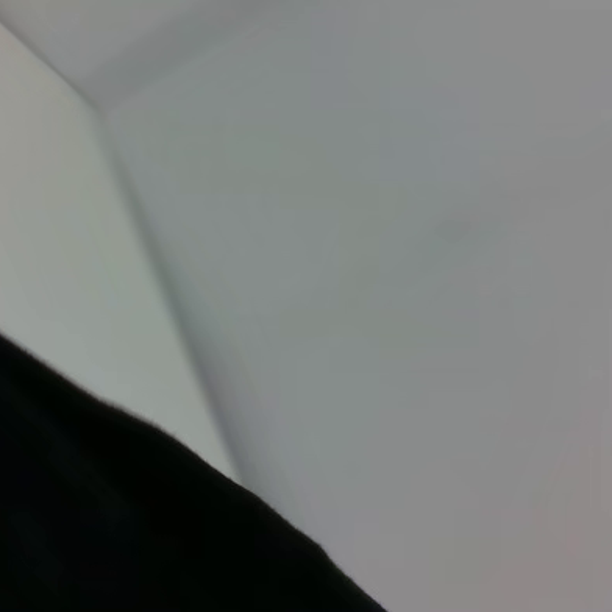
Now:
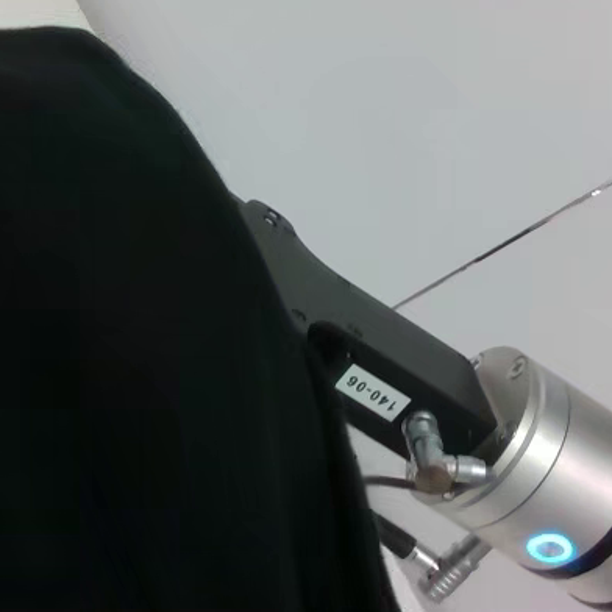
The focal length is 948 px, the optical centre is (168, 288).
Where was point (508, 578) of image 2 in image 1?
out of view
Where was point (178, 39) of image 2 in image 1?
[300, 482]
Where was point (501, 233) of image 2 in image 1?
out of view
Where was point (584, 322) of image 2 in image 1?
out of view
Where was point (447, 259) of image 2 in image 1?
out of view
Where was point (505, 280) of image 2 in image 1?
out of view
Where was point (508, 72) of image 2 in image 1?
[575, 567]
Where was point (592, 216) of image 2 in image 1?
out of view
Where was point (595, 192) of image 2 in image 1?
out of view
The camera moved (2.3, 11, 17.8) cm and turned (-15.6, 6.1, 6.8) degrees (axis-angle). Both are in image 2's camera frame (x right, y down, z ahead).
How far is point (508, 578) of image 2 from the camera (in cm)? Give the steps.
Same point in image 1: out of view, so can't triangulate
Depth by eye: about 62.7 cm
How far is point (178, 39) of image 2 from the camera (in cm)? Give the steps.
Same point in image 1: (300, 482)
Lens distortion: small
Corrected for the turn = (300, 482) rotated by (15.6, -6.1, -6.8) degrees = (203, 210)
Shift in y = 210 - 39 = 171 px
Pixels from centre = 210 - 288 = -78 px
Depth = (focal length * move down - pixels from centre * move ahead) / shift = (948 * 11 - (-78) * 17.8) / 171 = (10428 - (-1388.4)) / 171 = 11816.4 / 171 = 69.1 cm
